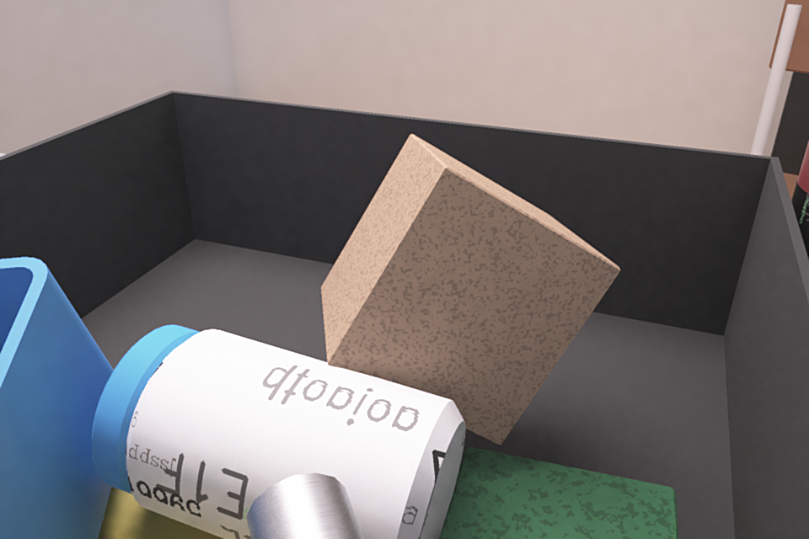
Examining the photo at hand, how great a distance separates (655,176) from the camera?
1.363 feet

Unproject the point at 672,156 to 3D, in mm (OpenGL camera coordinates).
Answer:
(154, 65, -407)

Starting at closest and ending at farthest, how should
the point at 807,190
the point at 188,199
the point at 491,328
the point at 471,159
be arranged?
the point at 491,328
the point at 807,190
the point at 471,159
the point at 188,199

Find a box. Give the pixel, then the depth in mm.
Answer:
(459, 290), 266 mm

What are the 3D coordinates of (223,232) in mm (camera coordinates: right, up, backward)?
(-140, 28, -550)

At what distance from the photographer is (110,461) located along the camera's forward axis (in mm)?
257

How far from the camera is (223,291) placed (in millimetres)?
490

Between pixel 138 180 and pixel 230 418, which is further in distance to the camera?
pixel 138 180

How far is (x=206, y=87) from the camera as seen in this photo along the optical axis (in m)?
3.643

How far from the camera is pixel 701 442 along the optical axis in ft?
1.181

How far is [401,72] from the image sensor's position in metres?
3.151

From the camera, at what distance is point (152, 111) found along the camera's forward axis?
19.30 inches

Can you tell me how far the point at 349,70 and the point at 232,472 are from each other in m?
3.244

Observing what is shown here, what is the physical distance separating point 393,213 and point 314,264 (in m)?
0.250

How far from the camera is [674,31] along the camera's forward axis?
95.52 inches

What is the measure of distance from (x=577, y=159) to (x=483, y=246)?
19.1 cm

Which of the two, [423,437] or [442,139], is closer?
[423,437]

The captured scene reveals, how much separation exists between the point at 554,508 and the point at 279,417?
0.388 feet
